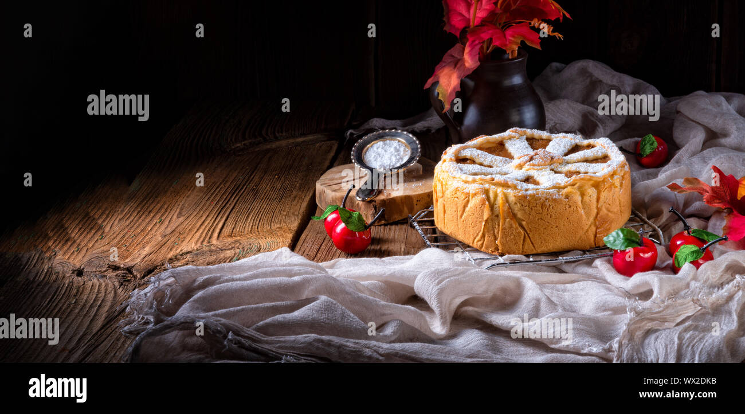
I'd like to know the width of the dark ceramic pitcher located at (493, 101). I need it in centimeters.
Approximately 13.6 centimeters.
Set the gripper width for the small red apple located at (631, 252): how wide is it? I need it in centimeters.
Approximately 4.9 centimeters.
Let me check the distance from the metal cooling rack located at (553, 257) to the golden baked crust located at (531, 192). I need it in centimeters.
Approximately 8.5 centimeters.
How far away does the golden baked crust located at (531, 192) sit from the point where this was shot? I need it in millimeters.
Approximately 1302 millimeters.
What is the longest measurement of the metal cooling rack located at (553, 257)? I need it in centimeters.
Approximately 30.3 centimeters.
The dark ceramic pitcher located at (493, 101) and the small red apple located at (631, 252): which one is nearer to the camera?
The small red apple.
